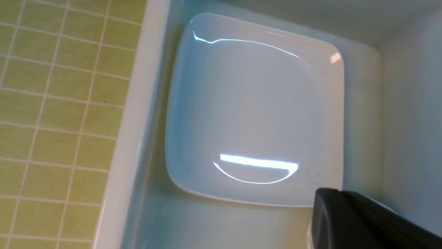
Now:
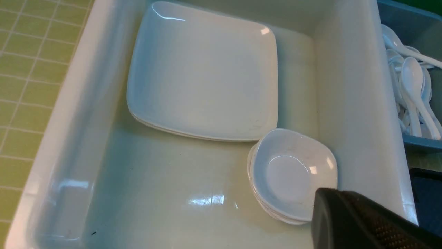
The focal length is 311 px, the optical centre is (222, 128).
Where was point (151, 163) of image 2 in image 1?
[194, 236]
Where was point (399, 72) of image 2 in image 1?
out of view
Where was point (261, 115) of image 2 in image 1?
[321, 167]
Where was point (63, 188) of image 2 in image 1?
out of view
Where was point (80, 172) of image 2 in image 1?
out of view
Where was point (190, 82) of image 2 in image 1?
[238, 126]
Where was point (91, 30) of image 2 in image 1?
[131, 113]
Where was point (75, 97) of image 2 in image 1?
[117, 230]
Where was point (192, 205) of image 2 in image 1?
out of view
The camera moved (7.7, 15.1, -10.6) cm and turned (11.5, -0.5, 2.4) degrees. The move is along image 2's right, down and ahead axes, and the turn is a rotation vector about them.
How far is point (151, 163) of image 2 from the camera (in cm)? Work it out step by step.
Match in image 1: (194, 236)
Lens distortion: small
With the camera's turn undone = (194, 236) rotated by (-11.5, 0.5, -2.4) degrees = (201, 313)
Shift in y = 313 - 163 = 150 px
Pixels from centre = 313 - 128 = 185 px
Depth = (focal length * move down - pixels from centre * move ahead) / shift = (311 * 15.1 - 185 * (-10.6)) / 150 = (4696.1 - (-1961)) / 150 = 6657.1 / 150 = 44.4 cm
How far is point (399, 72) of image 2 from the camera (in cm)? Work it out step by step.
Match in image 1: out of view, so can't triangulate
Estimated depth ~ 57.1 cm
